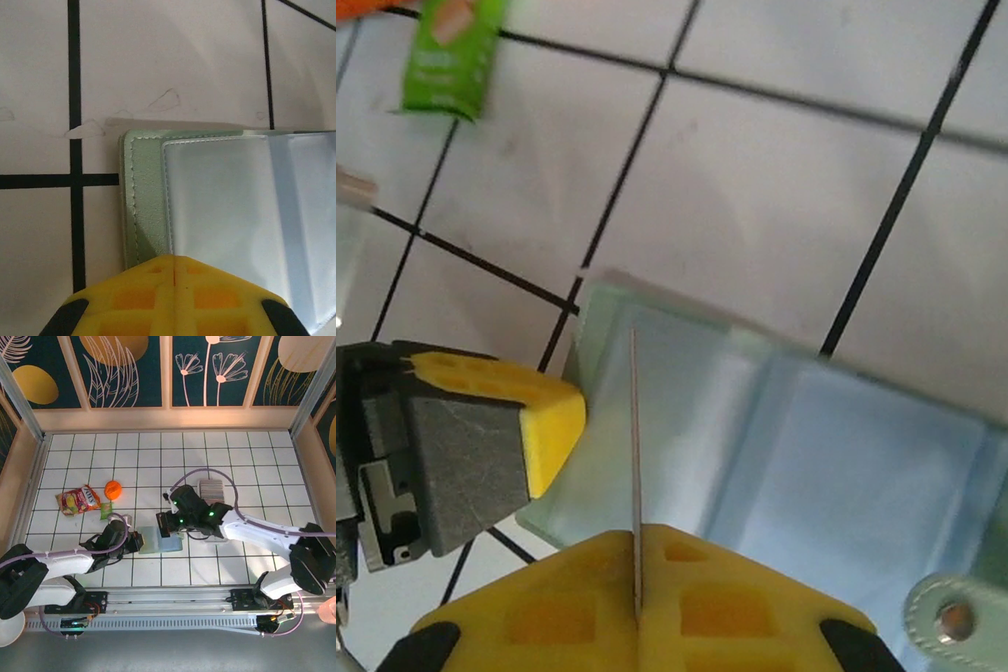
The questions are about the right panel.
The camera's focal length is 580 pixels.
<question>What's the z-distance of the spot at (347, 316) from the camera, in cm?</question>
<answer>~28.7 centimeters</answer>
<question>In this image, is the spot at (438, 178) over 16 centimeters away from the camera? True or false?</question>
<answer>true</answer>
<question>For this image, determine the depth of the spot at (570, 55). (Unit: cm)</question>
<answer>~24.7 centimeters</answer>
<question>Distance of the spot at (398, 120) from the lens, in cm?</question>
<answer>~28.5 centimeters</answer>
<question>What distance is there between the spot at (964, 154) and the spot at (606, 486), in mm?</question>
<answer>~163 millimeters</answer>
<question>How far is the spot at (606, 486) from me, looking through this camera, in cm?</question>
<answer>~21.7 centimeters</answer>
